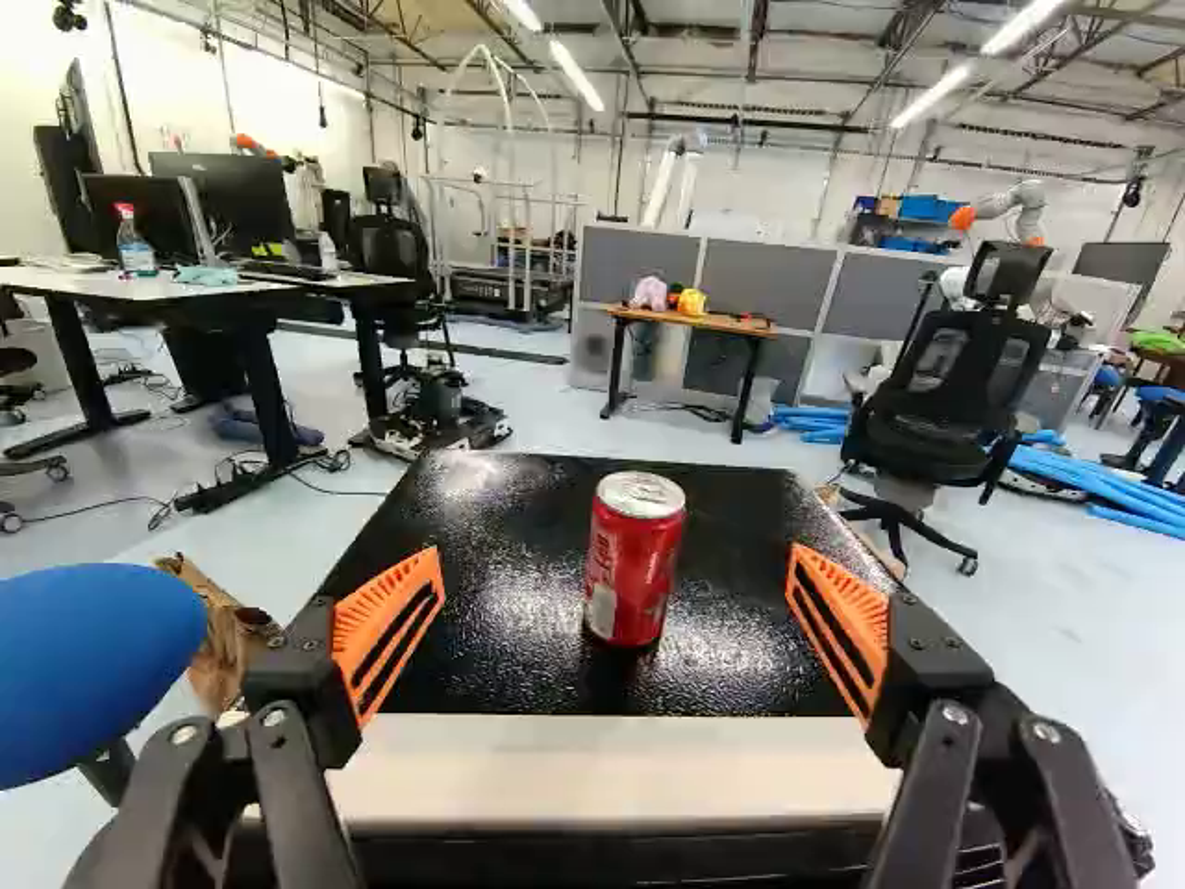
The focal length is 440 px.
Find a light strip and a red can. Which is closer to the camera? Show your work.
Light strip: pixel (561, 54), depth ≈ 530.7 cm
Red can: pixel (639, 513), depth ≈ 26.0 cm
Compare the depths: 26.0 < 530.7
Answer: red can
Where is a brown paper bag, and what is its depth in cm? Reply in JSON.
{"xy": [241, 630], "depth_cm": 85.7}
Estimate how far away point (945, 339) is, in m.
1.548
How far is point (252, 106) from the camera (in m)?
5.727
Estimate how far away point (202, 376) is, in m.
2.585
